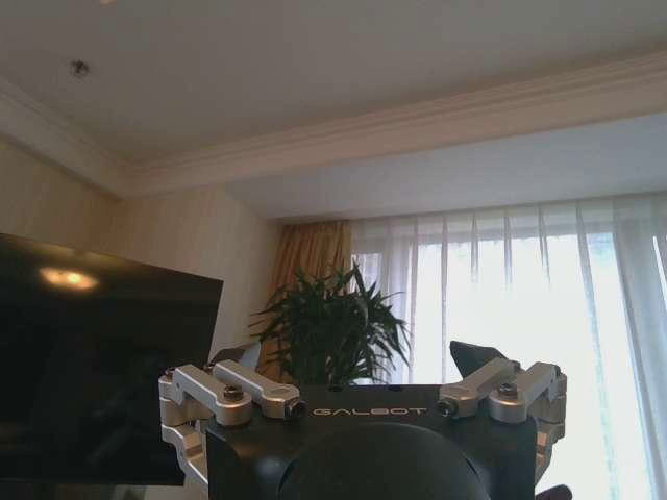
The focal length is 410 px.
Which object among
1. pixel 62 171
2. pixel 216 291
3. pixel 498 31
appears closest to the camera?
pixel 498 31

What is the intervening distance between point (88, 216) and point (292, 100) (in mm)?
1534

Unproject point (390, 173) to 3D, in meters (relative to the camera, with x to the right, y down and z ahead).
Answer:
(0.282, -0.412, 2.102)

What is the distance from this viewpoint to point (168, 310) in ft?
6.195

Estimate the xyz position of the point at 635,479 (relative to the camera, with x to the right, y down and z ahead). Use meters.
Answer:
(1.341, 1.012, 1.817)

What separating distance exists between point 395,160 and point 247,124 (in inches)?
32.52

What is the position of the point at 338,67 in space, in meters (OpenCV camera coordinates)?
(0.013, -0.800, 1.750)

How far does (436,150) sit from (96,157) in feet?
6.583

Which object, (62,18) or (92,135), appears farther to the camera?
(92,135)

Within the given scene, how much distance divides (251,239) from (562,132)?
1.807 meters

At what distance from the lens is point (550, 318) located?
2193 millimetres

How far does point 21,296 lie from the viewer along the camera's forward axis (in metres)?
1.661

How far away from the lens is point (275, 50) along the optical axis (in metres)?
1.695

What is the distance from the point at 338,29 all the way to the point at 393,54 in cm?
24.8

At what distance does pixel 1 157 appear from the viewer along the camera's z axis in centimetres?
213.4

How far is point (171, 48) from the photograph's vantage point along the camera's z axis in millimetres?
1735

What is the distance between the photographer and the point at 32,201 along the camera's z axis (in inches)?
88.90

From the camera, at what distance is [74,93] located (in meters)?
2.063

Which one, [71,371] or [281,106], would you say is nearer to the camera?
[71,371]

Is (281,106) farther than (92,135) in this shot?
No

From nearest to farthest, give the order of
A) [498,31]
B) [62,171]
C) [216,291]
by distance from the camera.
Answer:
[498,31] < [216,291] < [62,171]

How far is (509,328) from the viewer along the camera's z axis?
2255 mm

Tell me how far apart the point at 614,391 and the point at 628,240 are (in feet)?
2.645
